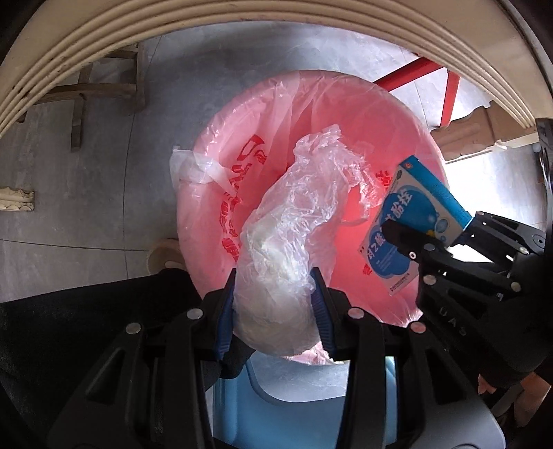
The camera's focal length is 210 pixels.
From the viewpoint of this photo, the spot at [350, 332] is 6.8 cm away.
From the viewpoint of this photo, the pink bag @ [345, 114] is 19.5 cm away.
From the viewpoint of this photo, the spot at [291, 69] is 42.4 cm away.
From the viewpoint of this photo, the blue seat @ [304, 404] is 21.9 cm away.
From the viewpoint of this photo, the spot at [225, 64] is 40.7 cm away.
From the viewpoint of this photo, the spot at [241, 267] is 9.3 cm away.
